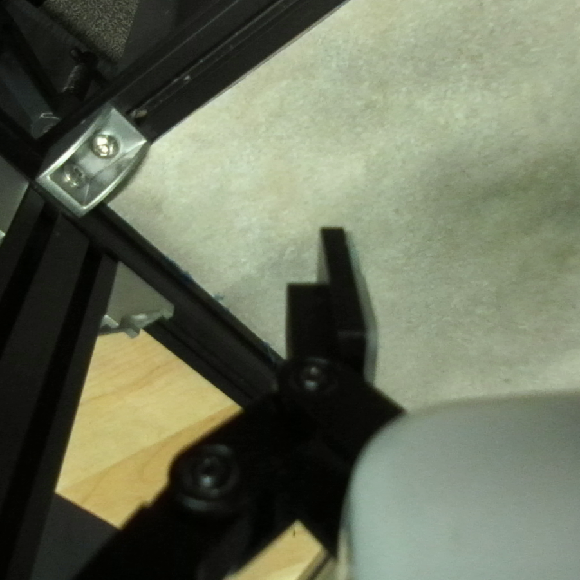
What is the maximum extent of the silver bracket seen at (98,154), in cm? Leave out the unit.

3.4

How much jaw opening does the silver bracket seen at (98,154) require, in cm? Leave out the unit.

2.3

Camera distance of the silver bracket seen at (98,154), in cm? Leave out the unit.

22.6

